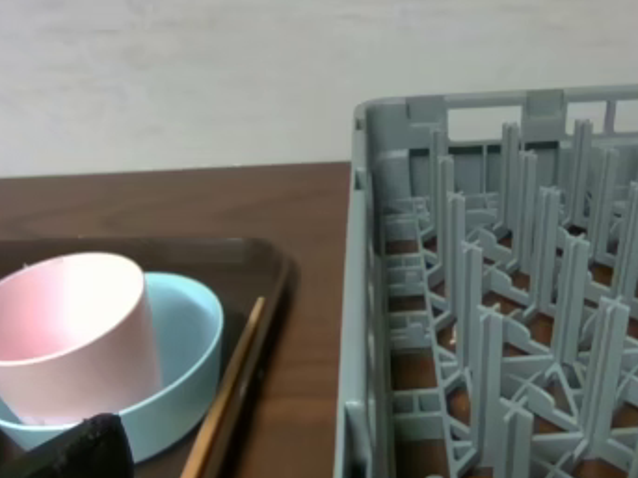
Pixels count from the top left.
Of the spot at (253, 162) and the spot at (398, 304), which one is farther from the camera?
The spot at (253, 162) is the more distant one.
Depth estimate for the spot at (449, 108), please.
The spot at (449, 108) sits about 0.459m away.
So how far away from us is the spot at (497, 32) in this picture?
It's roughly 0.544m from the lens.
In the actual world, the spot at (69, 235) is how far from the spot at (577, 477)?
That's roughly 0.446m.
